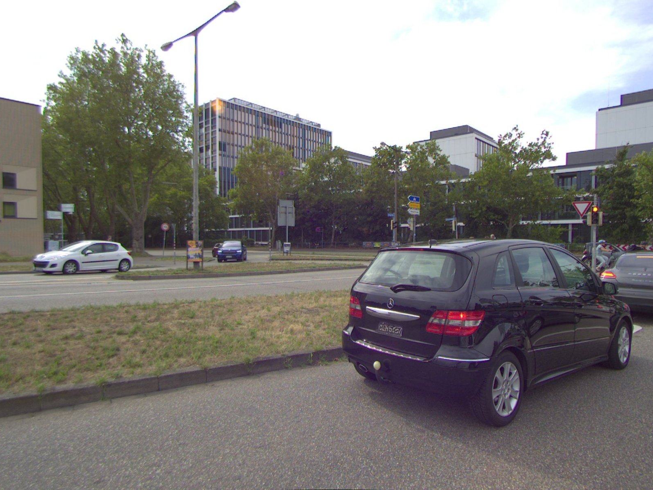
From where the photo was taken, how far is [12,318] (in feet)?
18.3

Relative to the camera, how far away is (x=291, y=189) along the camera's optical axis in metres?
64.1

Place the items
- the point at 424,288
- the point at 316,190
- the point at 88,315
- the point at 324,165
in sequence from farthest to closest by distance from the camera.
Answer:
the point at 316,190 → the point at 324,165 → the point at 88,315 → the point at 424,288

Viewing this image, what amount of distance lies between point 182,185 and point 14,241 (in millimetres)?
37665

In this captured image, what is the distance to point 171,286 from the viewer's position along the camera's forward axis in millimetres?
11242

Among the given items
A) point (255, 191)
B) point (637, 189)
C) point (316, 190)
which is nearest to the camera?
point (637, 189)

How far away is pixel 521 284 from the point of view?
13.1 feet

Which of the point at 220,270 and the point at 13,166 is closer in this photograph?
the point at 220,270

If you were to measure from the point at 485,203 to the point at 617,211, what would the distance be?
12.5m

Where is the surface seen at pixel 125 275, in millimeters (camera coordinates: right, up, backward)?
(-7186, -1054, -14537)

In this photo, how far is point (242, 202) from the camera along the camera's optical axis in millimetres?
64915

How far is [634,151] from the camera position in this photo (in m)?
34.0

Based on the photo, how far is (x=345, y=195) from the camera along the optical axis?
52.7 m

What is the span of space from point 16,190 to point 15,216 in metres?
2.49

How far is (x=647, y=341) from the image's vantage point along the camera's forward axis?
6.26 m

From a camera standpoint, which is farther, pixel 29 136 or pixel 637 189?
pixel 29 136

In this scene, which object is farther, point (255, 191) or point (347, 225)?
point (255, 191)

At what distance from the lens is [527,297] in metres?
3.65

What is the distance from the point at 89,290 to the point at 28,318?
4.61 meters

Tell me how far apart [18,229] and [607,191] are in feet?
189

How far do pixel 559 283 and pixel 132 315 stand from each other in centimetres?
576

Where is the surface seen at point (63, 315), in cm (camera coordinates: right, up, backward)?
(-370, -96, -576)

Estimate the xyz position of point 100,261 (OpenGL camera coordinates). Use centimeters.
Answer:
(-1028, -71, -1857)
